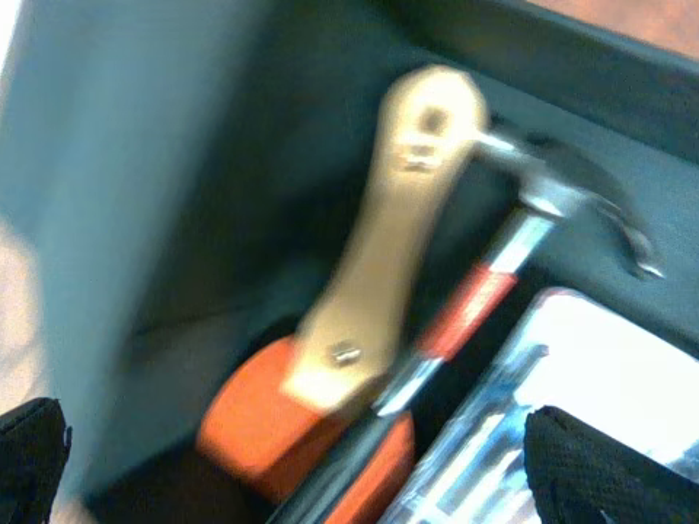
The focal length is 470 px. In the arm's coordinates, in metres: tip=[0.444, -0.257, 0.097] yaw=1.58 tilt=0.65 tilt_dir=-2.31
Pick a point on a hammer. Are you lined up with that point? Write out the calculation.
Hammer: pixel (567, 184)
Where the gripper would land, going straight down: (402, 357)
Offset right in the image ≈ 0.049 m
Offset up in the image ≈ 0.056 m
Image right, in the arm's axes = (cos(yaw), sin(yaw)) = (cos(1.58), sin(1.58)) = (-0.009, 1.000)
Image up, in the arm's axes = (-sin(yaw), cos(yaw)) = (-1.000, -0.009)
Move = offset right * image right + offset up * image up = 0.049 * (-0.009, 1.000) + 0.056 * (-1.000, -0.009) = (-0.056, 0.048) m
Goal = tip + move = (0.444, -0.257) + (-0.056, 0.048) = (0.388, -0.209) m
Distance to move = sqrt((-0.056)^2 + 0.048^2) = 0.074 m
Lined up (within 0.02 m)? 0.074 >= 0.02, so no
